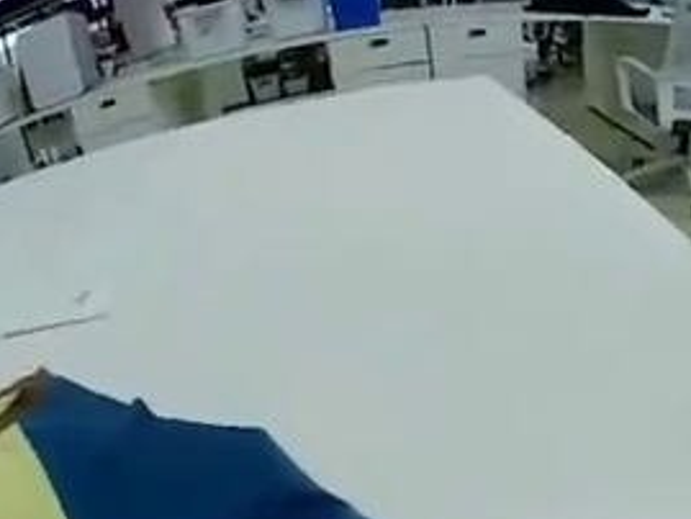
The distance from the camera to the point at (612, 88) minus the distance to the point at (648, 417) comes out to 7.9 feet.
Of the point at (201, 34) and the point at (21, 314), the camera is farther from the point at (201, 34).
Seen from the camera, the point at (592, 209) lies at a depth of 1.3 feet.
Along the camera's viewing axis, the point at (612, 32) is 8.1 feet out.
